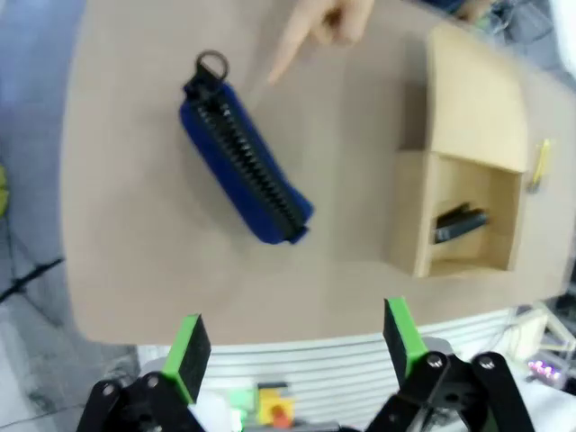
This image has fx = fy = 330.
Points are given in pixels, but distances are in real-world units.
direct distance point (51, 373)–point (509, 94) = 198.4 centimeters
estimated depth of point (359, 182) = 47.9 centimeters
point (315, 161) ↔ point (370, 159) distance = 9.0 centimeters
